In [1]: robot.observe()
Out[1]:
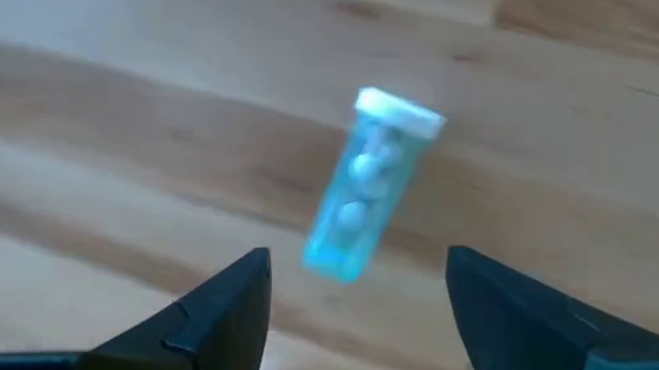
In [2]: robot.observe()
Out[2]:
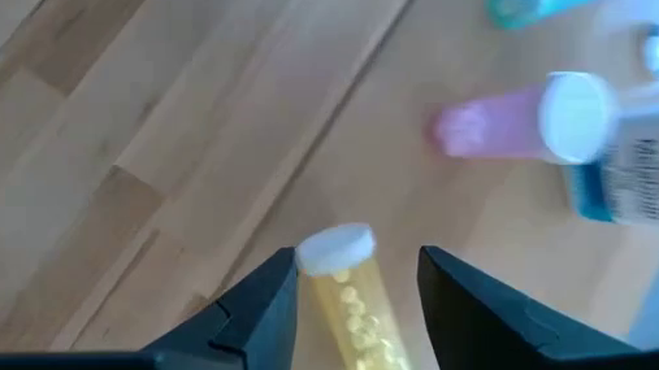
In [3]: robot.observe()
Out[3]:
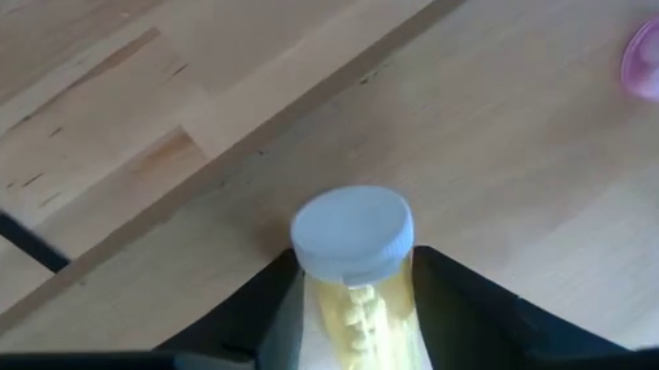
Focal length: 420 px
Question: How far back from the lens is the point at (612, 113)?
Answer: The estimated depth of the point at (612, 113) from the camera is 11.9 cm.

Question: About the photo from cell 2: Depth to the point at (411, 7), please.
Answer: The estimated depth of the point at (411, 7) from the camera is 16.9 cm.

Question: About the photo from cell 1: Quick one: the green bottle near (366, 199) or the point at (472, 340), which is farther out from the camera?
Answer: Of the point at (472, 340) and the green bottle near (366, 199), the more distant from the viewpoint is the green bottle near (366, 199).

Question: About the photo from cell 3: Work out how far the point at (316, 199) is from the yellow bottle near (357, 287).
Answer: As the crow flies, the point at (316, 199) to the yellow bottle near (357, 287) is 2.4 cm.

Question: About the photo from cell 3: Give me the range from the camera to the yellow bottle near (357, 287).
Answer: The photo places the yellow bottle near (357, 287) at a depth of 9.3 cm.

